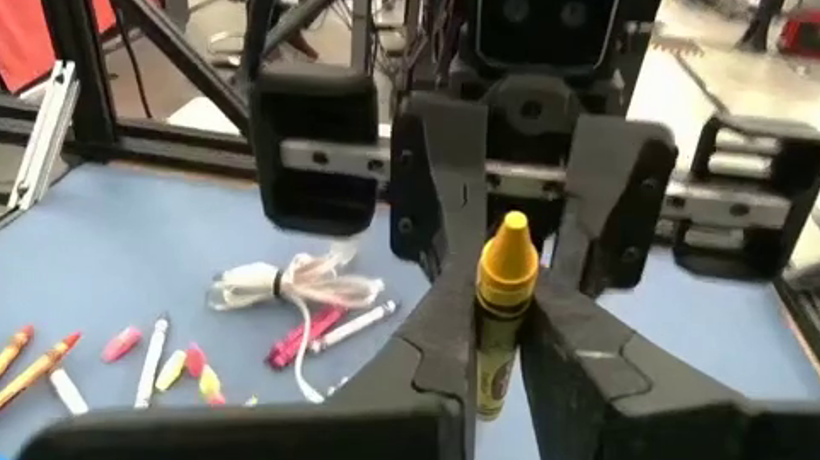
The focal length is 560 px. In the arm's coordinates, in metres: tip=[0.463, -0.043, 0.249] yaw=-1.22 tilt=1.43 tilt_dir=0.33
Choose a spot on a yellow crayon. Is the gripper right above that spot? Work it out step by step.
Yellow crayon: at (508, 254)
Going straight down, the gripper lands: below the picture
Error right in the picture: about -0.002 m
Error up in the picture: about -0.015 m (measured parallel to the ground, though from here the point appears above the landing spot)
Picture right, in the arm's axes = (cos(yaw), sin(yaw)) = (cos(-1.22), sin(-1.22)) = (0.344, -0.939)
Picture up, in the arm's axes = (-sin(yaw), cos(yaw)) = (0.939, 0.344)
Move = error right * picture right + error up * picture up = -0.002 * (0.344, -0.939) + (-0.015) * (0.939, 0.344) = (-0.015, -0.003) m
New position = tip + move = (0.463, -0.043) + (-0.015, -0.003) = (0.448, -0.046) m
Length of the move = sqrt((-0.015)^2 + (-0.003)^2) = 0.015 m
Lined up (within 0.02 m)? 0.015 < 0.02, so yes
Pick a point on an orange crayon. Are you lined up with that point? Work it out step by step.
Orange crayon: at (40, 368)
Going straight down, the gripper lands: below the picture
Error right in the picture: about -0.243 m
Error up in the picture: about 0.176 m
Picture right, in the arm's axes = (cos(yaw), sin(yaw)) = (cos(-1.22), sin(-1.22)) = (0.344, -0.939)
Picture up, in the arm's axes = (-sin(yaw), cos(yaw)) = (0.939, 0.344)
Move = error right * picture right + error up * picture up = -0.243 * (0.344, -0.939) + 0.176 * (0.939, 0.344) = (0.082, 0.289) m
New position = tip + move = (0.463, -0.043) + (0.082, 0.289) = (0.545, 0.246) m
Length of the move = sqrt(0.082^2 + 0.289^2) = 0.300 m
Lined up (within 0.02 m)? 0.300 >= 0.02, so no
